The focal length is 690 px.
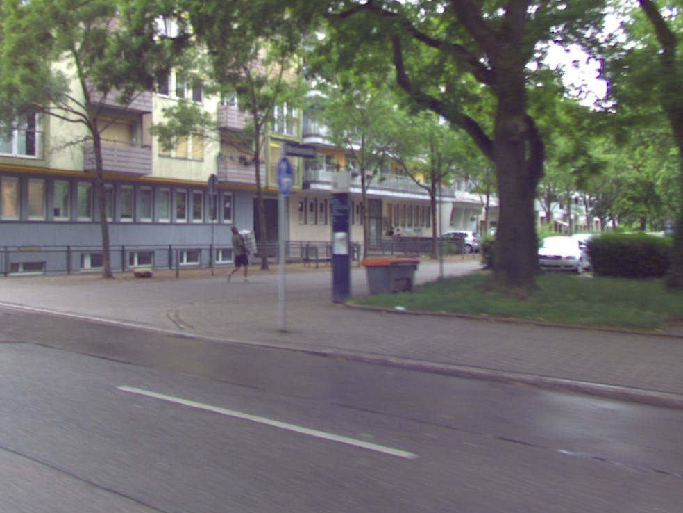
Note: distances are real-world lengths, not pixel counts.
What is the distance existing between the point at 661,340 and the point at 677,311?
2.08m

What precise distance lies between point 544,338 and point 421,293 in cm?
546

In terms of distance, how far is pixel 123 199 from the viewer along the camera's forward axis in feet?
105

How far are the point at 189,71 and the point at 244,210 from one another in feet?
48.4

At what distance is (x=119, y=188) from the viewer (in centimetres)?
3126

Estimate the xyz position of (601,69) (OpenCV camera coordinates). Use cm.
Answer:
(673, -484, 1951)

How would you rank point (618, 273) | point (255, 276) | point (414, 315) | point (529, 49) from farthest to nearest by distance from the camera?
point (255, 276)
point (618, 273)
point (529, 49)
point (414, 315)

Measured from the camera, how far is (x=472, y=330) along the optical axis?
10.6m

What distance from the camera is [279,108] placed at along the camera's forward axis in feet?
96.4

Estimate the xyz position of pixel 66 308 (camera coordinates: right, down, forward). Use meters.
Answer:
(-5.36, 1.03, 12.99)

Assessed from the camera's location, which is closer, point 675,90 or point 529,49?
point 675,90

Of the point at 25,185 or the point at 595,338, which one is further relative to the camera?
the point at 25,185

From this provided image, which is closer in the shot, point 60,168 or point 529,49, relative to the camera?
point 529,49

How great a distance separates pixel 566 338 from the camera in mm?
10080

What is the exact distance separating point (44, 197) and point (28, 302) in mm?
15174

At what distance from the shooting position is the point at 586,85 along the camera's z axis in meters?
20.3

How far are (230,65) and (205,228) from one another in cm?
1563

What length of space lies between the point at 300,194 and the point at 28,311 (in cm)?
3107

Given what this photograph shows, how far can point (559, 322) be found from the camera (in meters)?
11.0

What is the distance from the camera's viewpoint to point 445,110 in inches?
736

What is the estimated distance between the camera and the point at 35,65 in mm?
13535

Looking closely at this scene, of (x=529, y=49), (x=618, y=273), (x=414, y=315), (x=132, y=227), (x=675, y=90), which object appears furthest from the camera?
(x=132, y=227)

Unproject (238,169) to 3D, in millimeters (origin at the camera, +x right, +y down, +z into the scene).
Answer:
(-5534, -4496, 36637)
